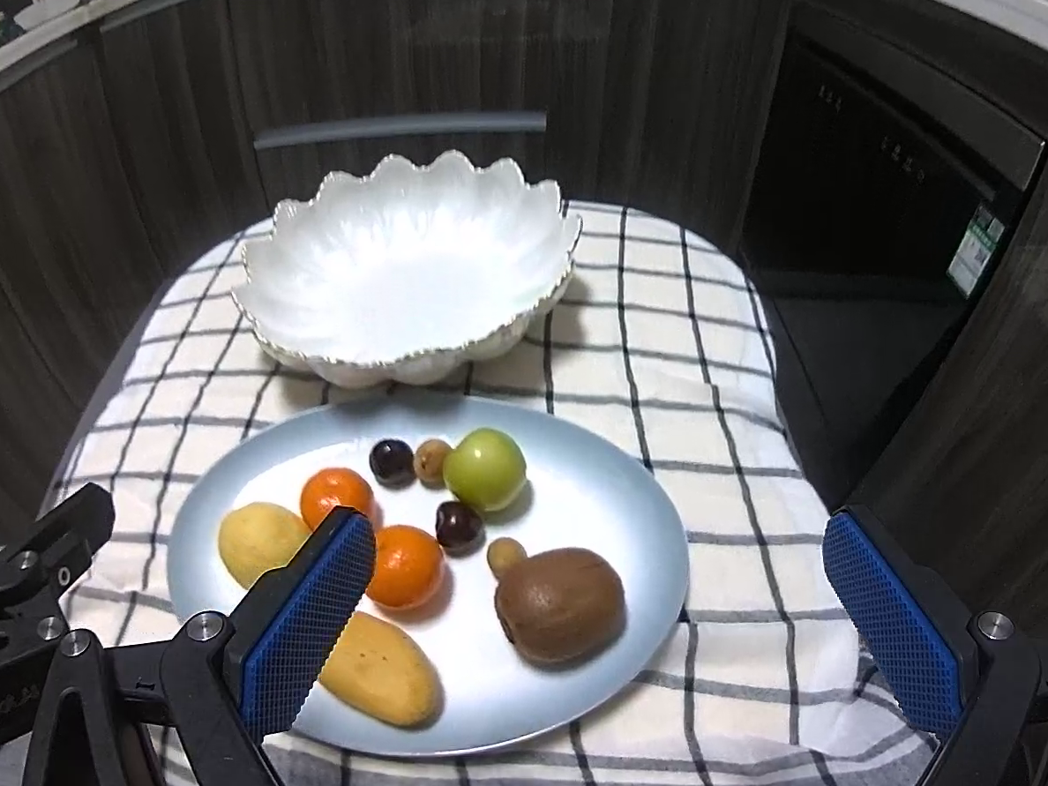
**Question:** Would the horizontal pixel coordinate of the centre be smaller than that of the lemon?
**Answer:** No.

**Question:** If y counts upward from the bottom of the image, does min(y of the green apple, y of the mango) equal the y of the green apple?
**Answer:** No.

**Question:** After rotating the image 360 degrees, does the kiwi appear to the left of the mango?
**Answer:** No.

**Question:** When a scanner sweeps this picture from top to bottom, does it reach the small tan fruit at pixel (431, 459) earlier than the kiwi?
**Answer:** Yes.

**Question:** Sliding a ruler held flat across the picture from its bottom edge upward, which of the small tan fruit at pixel (431, 459) or the kiwi does the ruler reach first?
**Answer:** The kiwi.

